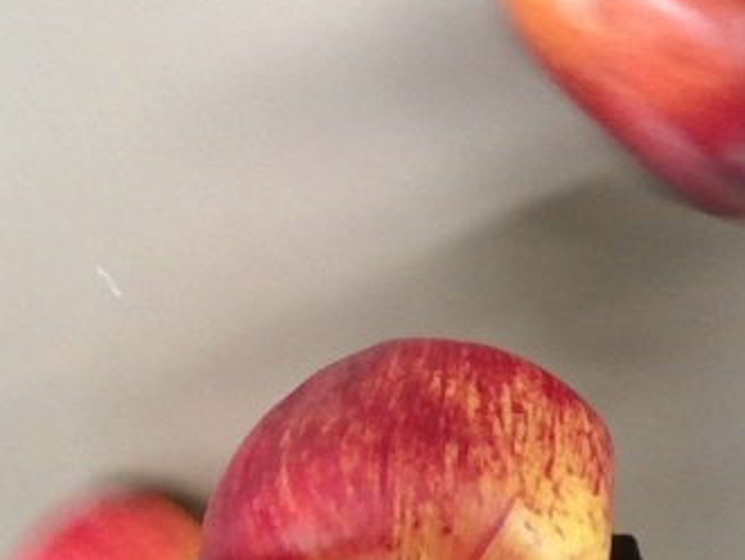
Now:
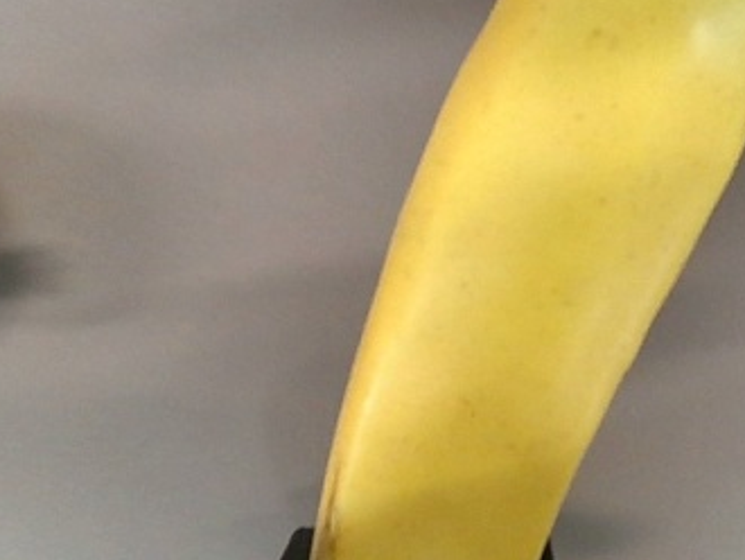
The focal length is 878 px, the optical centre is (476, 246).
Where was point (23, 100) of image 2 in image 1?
hidden
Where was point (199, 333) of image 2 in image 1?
out of view
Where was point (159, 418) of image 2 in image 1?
out of view
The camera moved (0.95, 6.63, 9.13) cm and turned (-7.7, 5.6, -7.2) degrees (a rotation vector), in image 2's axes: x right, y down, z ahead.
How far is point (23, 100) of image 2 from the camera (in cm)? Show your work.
Same point in image 1: hidden, so can't triangulate
Estimated depth: about 23.3 cm
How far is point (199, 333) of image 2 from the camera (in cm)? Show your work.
Same point in image 1: out of view, so can't triangulate
Estimated depth: about 26.7 cm
